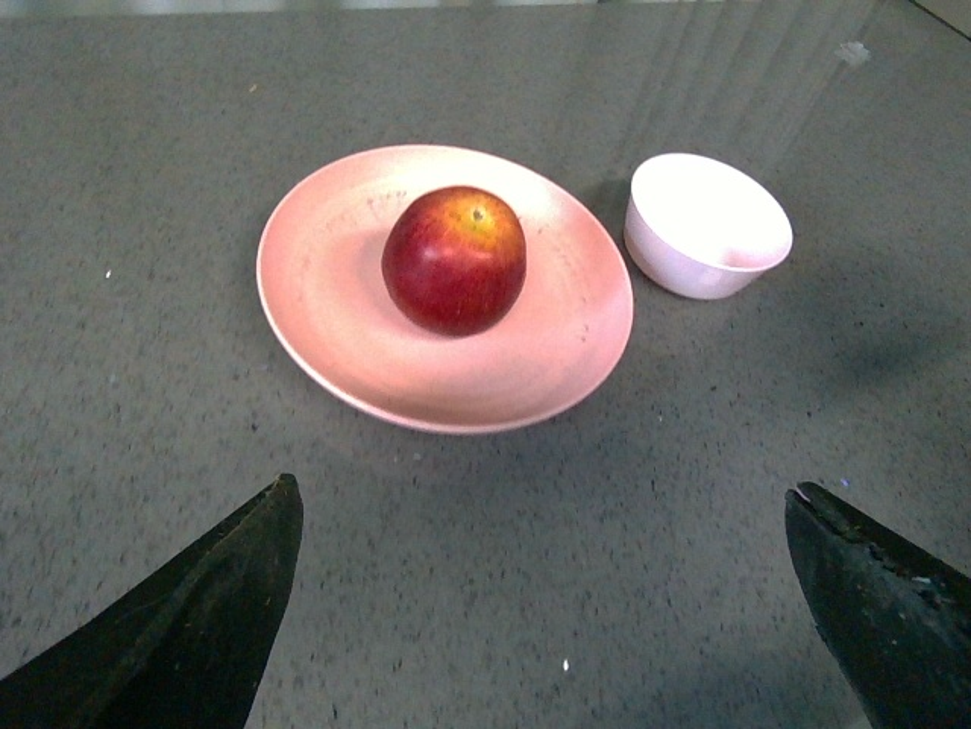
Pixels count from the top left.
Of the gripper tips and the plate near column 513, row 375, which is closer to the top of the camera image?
the plate near column 513, row 375
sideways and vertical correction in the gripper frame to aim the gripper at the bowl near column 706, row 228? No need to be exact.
right: 163 millimeters, down: 66 millimeters
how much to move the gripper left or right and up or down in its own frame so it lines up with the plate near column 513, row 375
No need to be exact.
right: 9 millimeters, down: 108 millimeters
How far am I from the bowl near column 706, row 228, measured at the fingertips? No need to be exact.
420 millimeters
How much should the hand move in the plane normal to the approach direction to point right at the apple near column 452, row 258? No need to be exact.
left: 24 millimeters, down: 33 millimeters
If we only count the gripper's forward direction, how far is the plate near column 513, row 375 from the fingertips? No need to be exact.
227 millimeters
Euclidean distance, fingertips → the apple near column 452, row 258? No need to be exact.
220 millimeters
